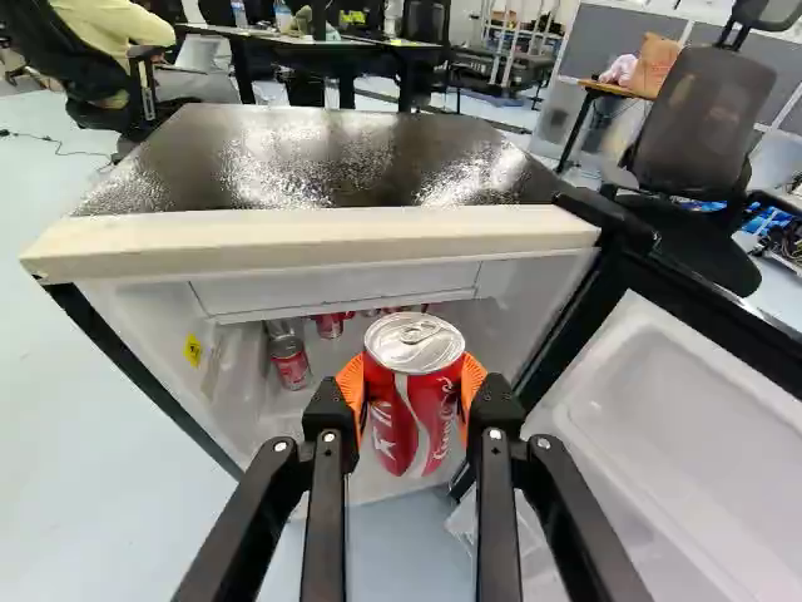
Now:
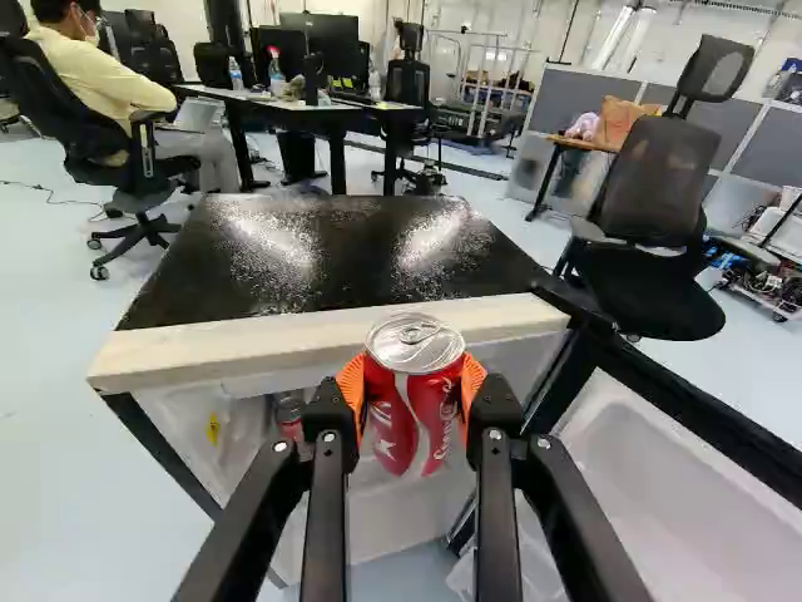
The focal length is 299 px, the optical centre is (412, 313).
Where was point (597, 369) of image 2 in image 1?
[628, 291]
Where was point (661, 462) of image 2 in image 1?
[697, 396]
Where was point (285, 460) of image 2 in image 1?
on the gripper
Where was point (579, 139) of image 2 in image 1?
[614, 84]
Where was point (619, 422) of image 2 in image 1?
[649, 352]
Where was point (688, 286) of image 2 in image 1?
[724, 244]
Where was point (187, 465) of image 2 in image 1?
[163, 383]
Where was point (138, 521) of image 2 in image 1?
[150, 458]
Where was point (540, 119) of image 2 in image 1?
[571, 64]
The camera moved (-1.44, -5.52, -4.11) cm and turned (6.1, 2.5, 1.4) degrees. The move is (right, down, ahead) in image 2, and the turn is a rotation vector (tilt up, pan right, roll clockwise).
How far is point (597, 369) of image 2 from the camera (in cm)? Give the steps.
In image 1: (628, 291)
Lens distortion: small
Corrected for the turn = (628, 291) rotated by (-6.1, -2.5, -1.4) degrees = (608, 318)
Parallax in y = 318 - 369 = -51 px
Pixels from centre = 318 - 313 = 5 px
Depth = (focal length × move down - pixels from centre × move ahead) / parallax = (299 × (-5.52) - 5 × (-4.11)) / (-51) = (-1650.48 - (-20.55)) / (-51) = -1629.93 / (-51) = 32.0 cm
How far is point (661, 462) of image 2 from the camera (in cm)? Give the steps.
In image 1: (697, 396)
Lens distortion: small
Corrected for the turn = (697, 396) rotated by (-6.1, -2.5, -1.4) degrees = (684, 420)
Parallax in y = 420 - 462 = -42 px
Pixels from centre = 420 - 313 = 107 px
Depth = (focal length × move down - pixels from centre × move ahead) / parallax = (299 × (-5.52) - 107 × (-4.11)) / (-42) = (-1650.48 - (-439.77)) / (-42) = -1210.71 / (-42) = 28.8 cm
